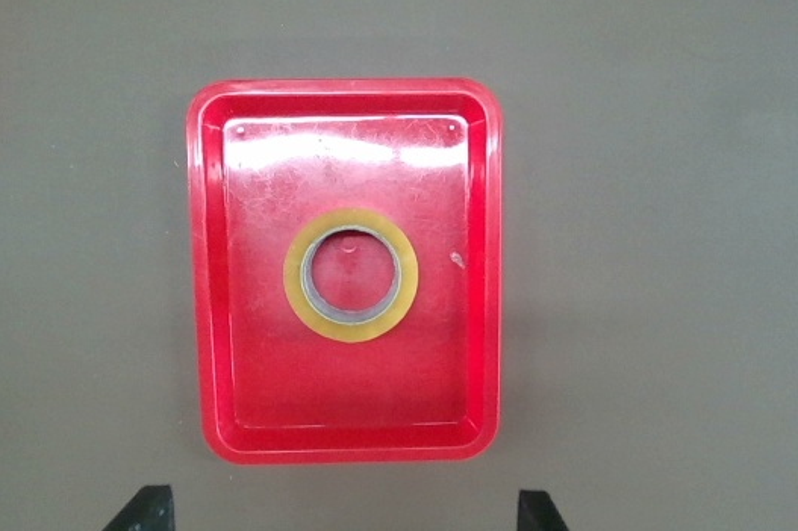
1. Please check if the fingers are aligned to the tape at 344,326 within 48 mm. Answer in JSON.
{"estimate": true}
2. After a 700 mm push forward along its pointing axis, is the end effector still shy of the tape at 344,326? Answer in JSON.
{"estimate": false}
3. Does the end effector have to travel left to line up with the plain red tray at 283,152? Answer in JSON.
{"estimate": true}
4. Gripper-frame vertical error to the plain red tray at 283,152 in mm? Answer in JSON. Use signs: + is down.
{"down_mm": -141}
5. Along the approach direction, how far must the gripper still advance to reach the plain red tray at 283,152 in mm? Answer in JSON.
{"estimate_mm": 373}
